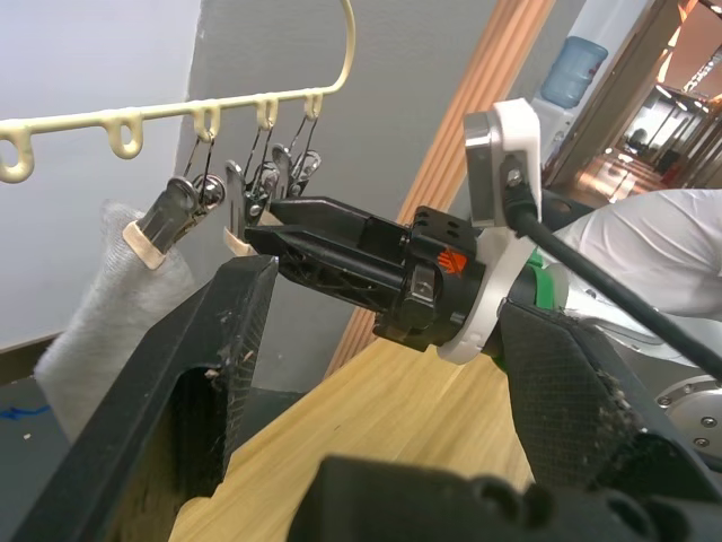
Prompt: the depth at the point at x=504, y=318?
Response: Approximately 10.7 centimeters.

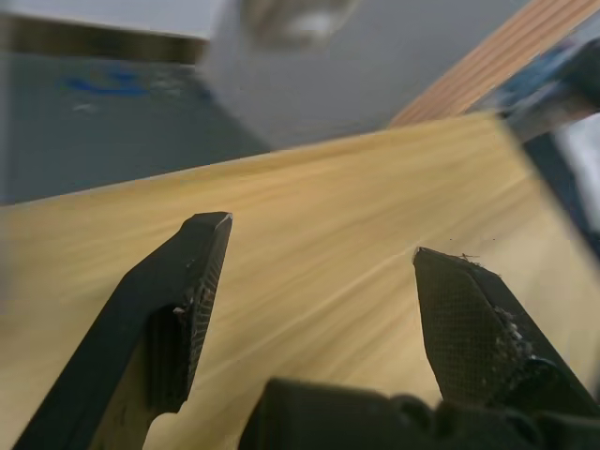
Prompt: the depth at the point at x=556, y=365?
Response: Approximately 6.1 centimeters.

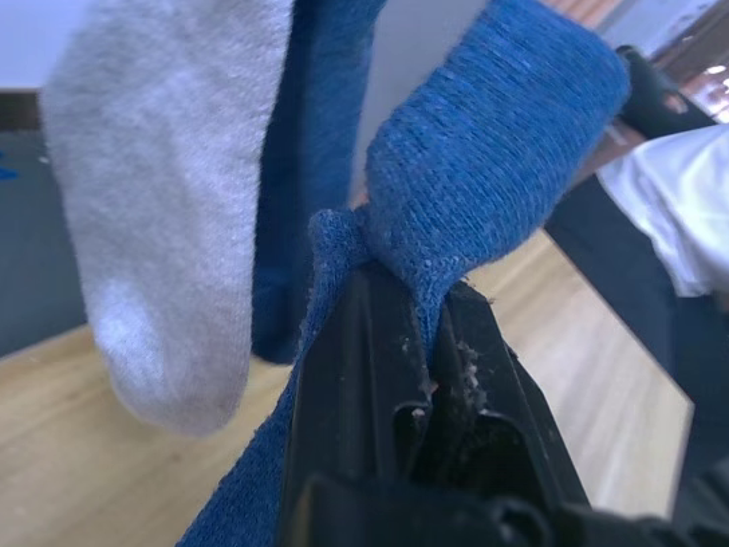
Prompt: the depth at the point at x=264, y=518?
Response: Approximately 8.7 centimeters.

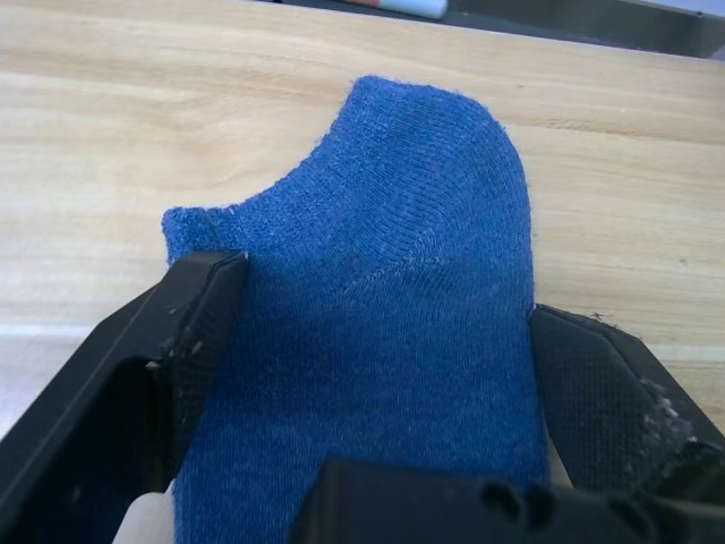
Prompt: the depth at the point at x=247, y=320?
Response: Approximately 9.8 centimeters.

